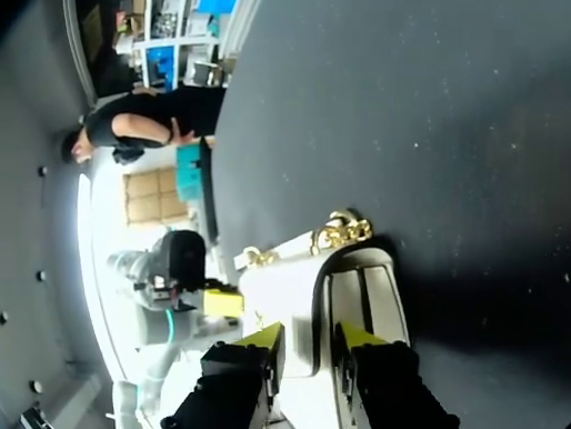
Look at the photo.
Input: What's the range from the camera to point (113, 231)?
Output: 267.3 cm, roughly.
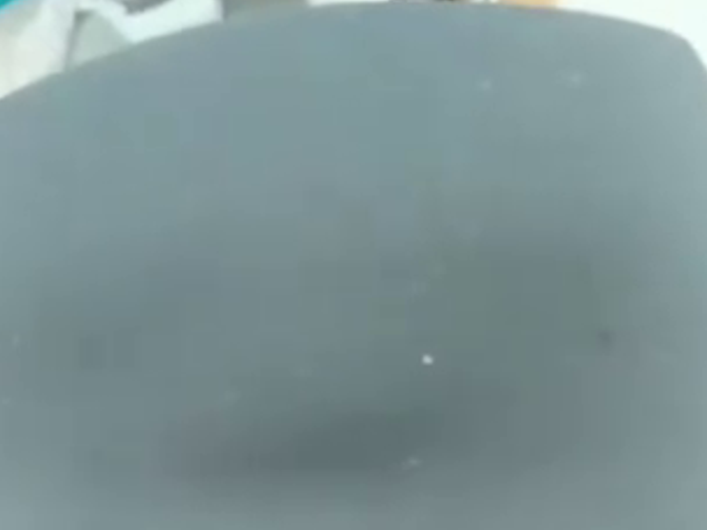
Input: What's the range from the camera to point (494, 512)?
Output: 20.7 cm, roughly.
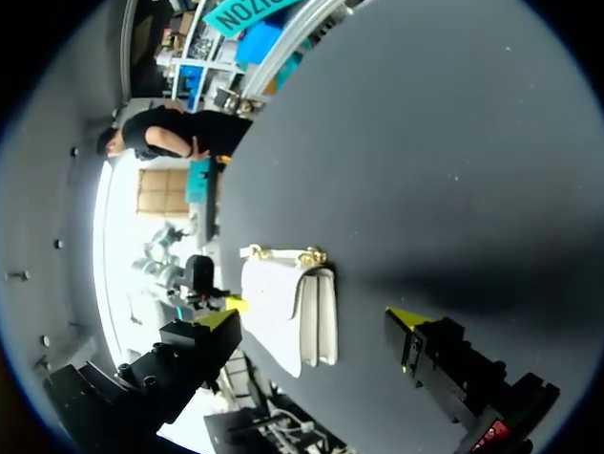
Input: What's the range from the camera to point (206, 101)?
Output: 274.9 cm, roughly.
